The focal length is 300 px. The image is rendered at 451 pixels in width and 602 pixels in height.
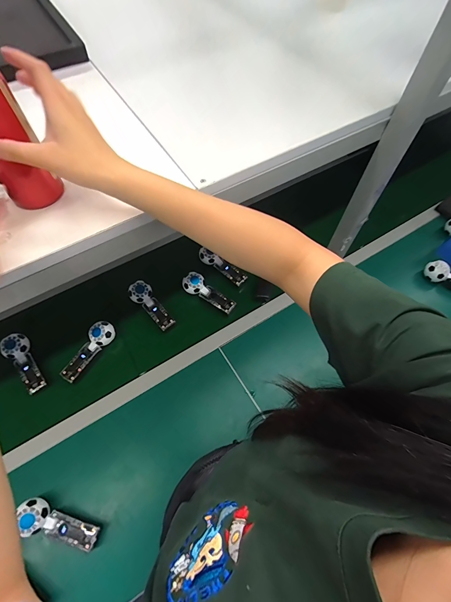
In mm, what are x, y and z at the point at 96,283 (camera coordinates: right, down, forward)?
(-373, -50, 874)

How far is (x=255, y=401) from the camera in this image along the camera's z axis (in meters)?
0.776

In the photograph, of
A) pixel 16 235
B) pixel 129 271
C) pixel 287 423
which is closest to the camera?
pixel 287 423

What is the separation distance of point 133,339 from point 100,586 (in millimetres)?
515

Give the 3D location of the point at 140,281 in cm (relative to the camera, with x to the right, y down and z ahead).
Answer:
(-24.6, -5.8, 87.4)

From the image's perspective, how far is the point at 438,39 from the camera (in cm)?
36.8

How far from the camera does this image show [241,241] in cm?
35.5

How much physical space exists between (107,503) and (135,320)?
0.445 m

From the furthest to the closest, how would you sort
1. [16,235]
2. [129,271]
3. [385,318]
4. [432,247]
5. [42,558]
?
1. [432,247]
2. [129,271]
3. [42,558]
4. [16,235]
5. [385,318]

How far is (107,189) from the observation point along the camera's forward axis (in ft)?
1.078

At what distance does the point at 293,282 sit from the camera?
0.357 meters

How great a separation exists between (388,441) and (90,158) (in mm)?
362

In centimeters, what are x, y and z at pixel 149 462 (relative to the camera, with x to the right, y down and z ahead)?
(-18.0, 38.3, 71.6)

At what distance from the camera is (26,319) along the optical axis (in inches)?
32.41

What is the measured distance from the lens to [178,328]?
873 millimetres

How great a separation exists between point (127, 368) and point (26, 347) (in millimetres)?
269

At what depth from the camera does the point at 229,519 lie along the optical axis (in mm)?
243

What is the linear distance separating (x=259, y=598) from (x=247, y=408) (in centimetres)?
60.1

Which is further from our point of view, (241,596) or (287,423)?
(287,423)

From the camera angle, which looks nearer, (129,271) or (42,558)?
(42,558)

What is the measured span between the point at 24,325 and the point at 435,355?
91.4 centimetres

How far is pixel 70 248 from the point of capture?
1.180 ft

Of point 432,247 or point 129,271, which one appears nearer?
point 129,271
